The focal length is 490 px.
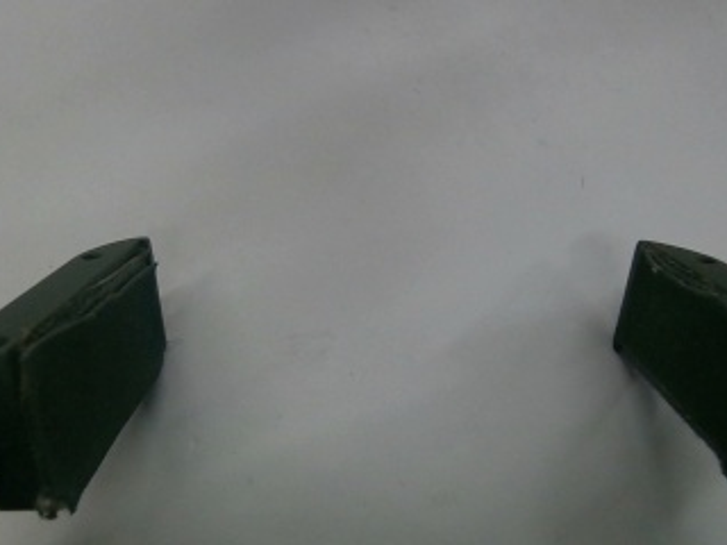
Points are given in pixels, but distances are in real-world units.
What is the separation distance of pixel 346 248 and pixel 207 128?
49 mm

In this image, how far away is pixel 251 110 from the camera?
12.9 cm

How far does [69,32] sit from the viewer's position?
13.2cm

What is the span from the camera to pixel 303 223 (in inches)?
4.75

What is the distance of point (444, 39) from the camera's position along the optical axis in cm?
13.7

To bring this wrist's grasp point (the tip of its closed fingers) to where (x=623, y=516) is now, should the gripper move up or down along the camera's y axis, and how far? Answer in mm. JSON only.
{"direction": "down", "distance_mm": 50}

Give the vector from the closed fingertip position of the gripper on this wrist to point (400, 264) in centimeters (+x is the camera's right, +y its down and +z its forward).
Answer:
(0.1, -0.4, 0.6)

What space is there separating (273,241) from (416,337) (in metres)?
0.04

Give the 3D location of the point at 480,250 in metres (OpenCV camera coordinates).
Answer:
(0.028, -0.005, 0.120)

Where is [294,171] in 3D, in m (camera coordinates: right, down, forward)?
(-0.017, -0.026, 0.124)

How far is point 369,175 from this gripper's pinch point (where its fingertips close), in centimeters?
3.0

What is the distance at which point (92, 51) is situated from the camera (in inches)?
5.22

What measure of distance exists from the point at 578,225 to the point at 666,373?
2.00 inches

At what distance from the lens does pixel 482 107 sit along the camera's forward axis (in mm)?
131

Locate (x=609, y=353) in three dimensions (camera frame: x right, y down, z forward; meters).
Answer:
(0.056, 0.018, 0.113)

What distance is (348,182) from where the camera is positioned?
0.12m

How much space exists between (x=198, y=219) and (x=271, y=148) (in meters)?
0.03

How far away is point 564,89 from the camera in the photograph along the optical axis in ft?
0.44

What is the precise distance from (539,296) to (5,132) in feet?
0.46

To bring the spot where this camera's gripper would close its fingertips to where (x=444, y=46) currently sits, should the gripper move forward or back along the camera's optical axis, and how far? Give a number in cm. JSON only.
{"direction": "forward", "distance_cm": 2.4}

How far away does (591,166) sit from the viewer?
0.418 feet

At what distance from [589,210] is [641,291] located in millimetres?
44
